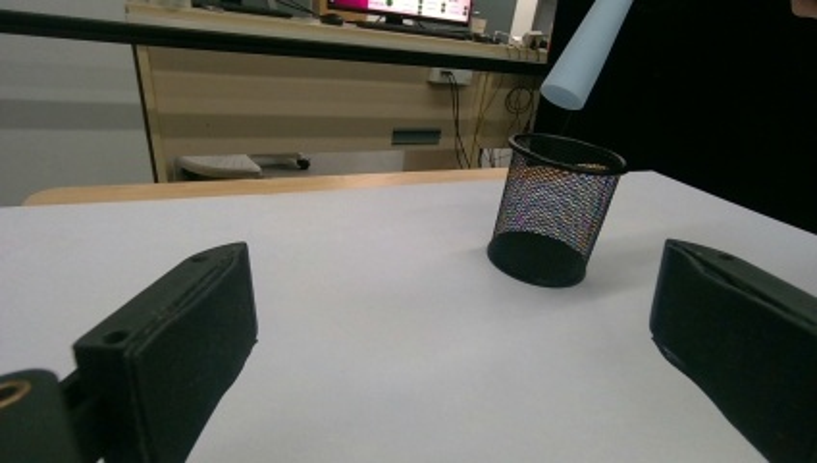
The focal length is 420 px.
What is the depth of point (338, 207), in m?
0.406
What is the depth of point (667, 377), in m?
0.246
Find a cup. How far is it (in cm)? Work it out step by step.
Pixel: (565, 172)
Edge pixels: (501, 201), (601, 221)
Size in the image = sqrt((601 - 501)**2 + (221 - 201)**2) = 102 px
Real size ~ 7.3 cm
Distance from the camera = focal length * real size / size in the image = 420 * 7.3 / 102 = 30.1 cm
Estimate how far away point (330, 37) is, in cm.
130.6
